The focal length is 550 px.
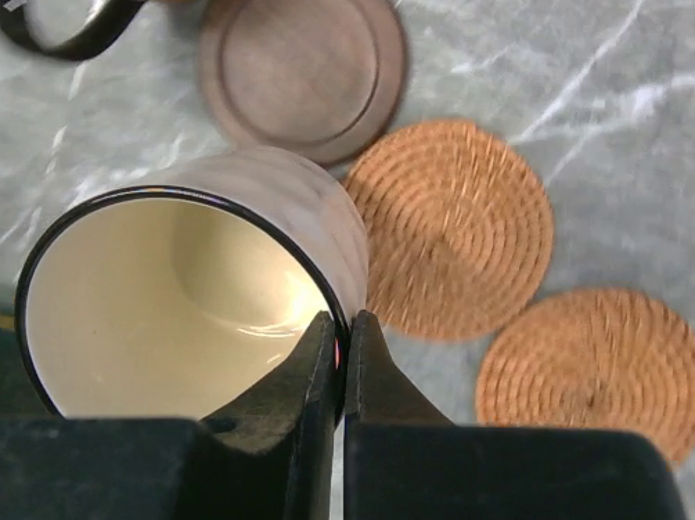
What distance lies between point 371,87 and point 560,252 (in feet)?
0.36

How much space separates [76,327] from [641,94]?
0.23 metres

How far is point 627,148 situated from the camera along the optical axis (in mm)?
227

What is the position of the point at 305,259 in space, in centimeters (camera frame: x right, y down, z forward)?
(-1.0, 0.0, 12.7)

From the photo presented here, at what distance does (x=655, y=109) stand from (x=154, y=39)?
217mm

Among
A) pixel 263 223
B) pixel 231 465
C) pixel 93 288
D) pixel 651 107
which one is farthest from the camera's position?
pixel 651 107

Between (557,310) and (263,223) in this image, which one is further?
(557,310)

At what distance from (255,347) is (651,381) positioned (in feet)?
0.59

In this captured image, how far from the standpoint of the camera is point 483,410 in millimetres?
256

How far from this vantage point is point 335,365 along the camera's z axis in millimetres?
111

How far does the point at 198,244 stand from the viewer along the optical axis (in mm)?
193

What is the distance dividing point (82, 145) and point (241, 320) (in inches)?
4.93

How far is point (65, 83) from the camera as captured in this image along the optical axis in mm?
249

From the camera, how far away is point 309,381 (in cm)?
9.5

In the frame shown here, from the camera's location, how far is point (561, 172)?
0.761 ft

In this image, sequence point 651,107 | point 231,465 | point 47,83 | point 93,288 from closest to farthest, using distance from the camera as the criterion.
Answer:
1. point 231,465
2. point 93,288
3. point 651,107
4. point 47,83

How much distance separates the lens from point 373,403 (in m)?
0.08

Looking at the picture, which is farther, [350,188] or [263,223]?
[350,188]

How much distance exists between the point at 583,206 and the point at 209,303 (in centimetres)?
16.2

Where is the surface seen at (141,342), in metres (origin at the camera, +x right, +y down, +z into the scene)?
(-0.066, 0.026, 0.176)

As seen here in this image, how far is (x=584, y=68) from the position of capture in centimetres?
22.2

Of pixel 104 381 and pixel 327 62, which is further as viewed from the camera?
pixel 327 62

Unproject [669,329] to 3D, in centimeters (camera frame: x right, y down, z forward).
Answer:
(14.4, 3.1, 23.6)
